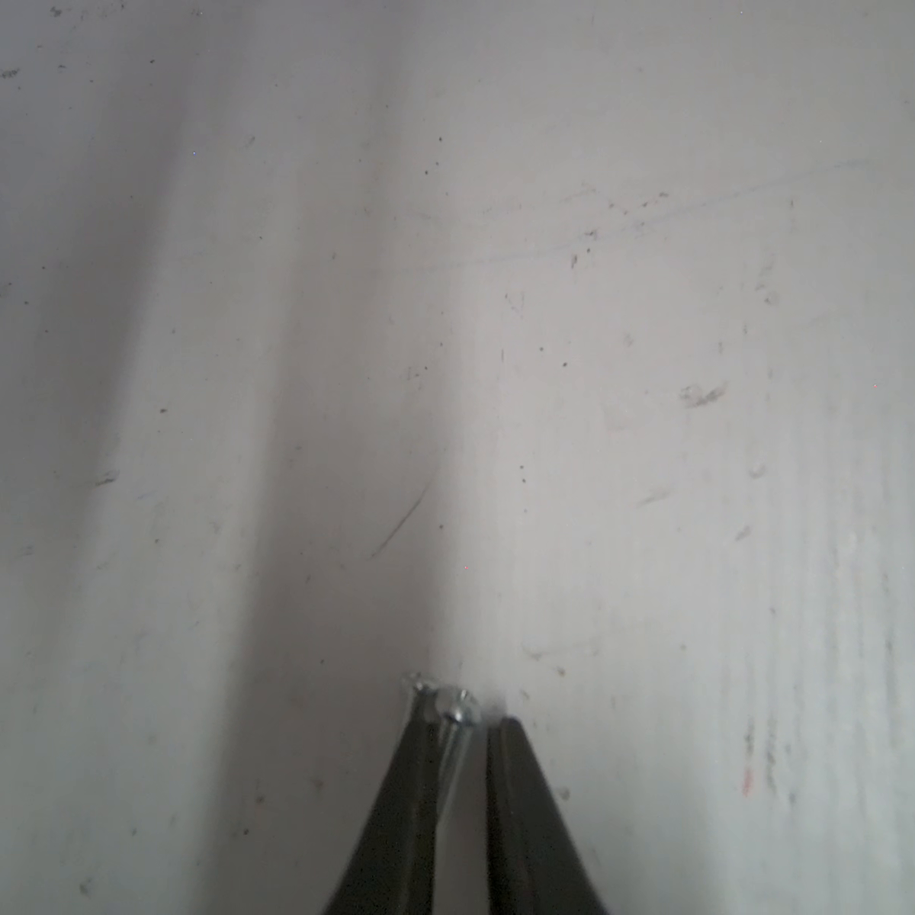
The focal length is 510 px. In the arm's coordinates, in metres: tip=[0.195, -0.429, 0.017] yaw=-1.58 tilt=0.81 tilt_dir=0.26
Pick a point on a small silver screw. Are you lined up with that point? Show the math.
Small silver screw: at (450, 710)
Going straight down, the gripper lands at: (476, 728)
Gap right in the image ≈ -0.005 m
Gap up in the image ≈ 0.004 m
Image right, in the arm's axes = (cos(yaw), sin(yaw)) = (cos(-1.58), sin(-1.58)) = (-0.009, -1.000)
Image up, in the arm's axes = (-sin(yaw), cos(yaw)) = (1.000, -0.009)
Move = gap right × image right + gap up × image up = -0.005 × (-0.009, -1.000) + 0.004 × (1.000, -0.009) = (0.004, 0.005) m
New position = tip + move = (0.195, -0.429) + (0.004, 0.005) = (0.199, -0.424) m
Distance to move = √(0.004² + 0.005²) = 0.006 m
Lined up (within 0.02 m)? 0.006 < 0.02, so yes
